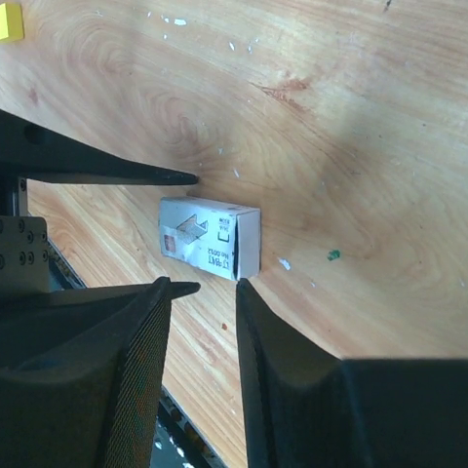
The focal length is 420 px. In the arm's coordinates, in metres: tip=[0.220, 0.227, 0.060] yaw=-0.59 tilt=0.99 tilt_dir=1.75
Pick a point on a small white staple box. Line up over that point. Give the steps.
Small white staple box: at (210, 229)
Going straight down, the gripper lands at: (285, 261)
Gap right in the picture: about -0.030 m
Gap up in the picture: about 0.011 m
Picture right, in the arm's axes = (cos(yaw), sin(yaw)) = (cos(-0.59), sin(-0.59)) = (0.831, -0.556)
Picture up, in the arm's axes = (-sin(yaw), cos(yaw)) = (0.556, 0.831)
Move = gap right * picture right + gap up * picture up = -0.030 * (0.831, -0.556) + 0.011 * (0.556, 0.831) = (-0.019, 0.026) m
Target = tip + move = (0.220, 0.227) + (-0.019, 0.026) = (0.201, 0.253) m
Distance to move = sqrt((-0.019)^2 + 0.026^2) = 0.032 m
Already lined up (within 0.02 m)? 0.032 >= 0.02, so no
